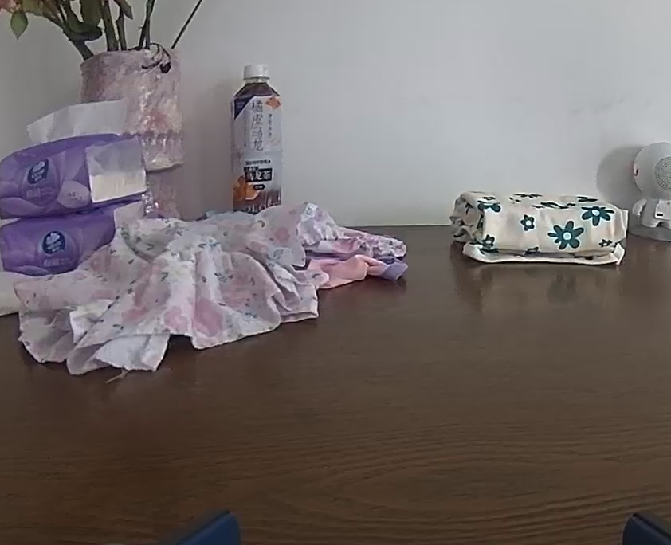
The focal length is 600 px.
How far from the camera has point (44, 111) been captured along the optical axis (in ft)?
2.53

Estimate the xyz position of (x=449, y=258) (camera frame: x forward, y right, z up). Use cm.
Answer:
(58.4, 11.3, 1.5)

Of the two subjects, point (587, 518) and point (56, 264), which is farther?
point (56, 264)

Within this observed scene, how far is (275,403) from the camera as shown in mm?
298

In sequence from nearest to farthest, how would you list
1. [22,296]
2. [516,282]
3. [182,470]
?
[182,470] → [22,296] → [516,282]

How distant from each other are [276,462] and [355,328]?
16.5cm

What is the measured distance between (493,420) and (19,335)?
0.37 m

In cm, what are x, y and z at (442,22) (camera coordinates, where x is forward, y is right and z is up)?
(72.7, 12.7, 33.4)

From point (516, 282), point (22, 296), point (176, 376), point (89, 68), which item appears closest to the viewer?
point (176, 376)

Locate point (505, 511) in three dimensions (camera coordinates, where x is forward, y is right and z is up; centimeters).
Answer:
(20.0, 6.2, -8.8)

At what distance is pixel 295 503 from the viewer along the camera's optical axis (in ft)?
0.70

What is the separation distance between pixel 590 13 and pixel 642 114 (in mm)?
162

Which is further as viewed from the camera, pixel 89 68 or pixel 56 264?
pixel 89 68

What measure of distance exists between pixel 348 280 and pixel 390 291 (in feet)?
0.13

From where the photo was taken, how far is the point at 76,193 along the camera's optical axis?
526mm

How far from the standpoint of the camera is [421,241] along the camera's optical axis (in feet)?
2.22

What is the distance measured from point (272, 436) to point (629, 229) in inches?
25.84

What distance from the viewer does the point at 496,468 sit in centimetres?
22.9

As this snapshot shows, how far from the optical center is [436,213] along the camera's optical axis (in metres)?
0.79

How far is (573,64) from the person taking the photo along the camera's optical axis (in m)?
0.73

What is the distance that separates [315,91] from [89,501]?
631 mm

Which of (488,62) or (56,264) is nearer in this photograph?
(56,264)

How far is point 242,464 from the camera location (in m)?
0.24
